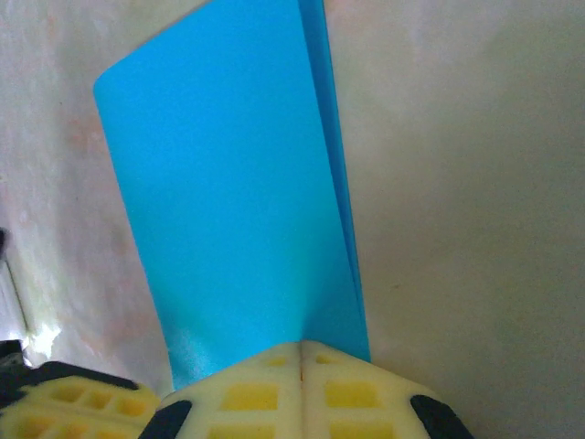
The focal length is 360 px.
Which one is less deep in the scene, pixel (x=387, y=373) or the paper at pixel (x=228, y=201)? pixel (x=387, y=373)
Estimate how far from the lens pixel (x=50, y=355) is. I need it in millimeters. about 327mm
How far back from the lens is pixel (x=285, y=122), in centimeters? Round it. about 8cm
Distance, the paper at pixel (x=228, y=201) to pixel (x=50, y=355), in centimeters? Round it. about 33cm
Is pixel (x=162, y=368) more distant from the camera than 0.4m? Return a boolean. false
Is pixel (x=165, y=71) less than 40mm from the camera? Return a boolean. false
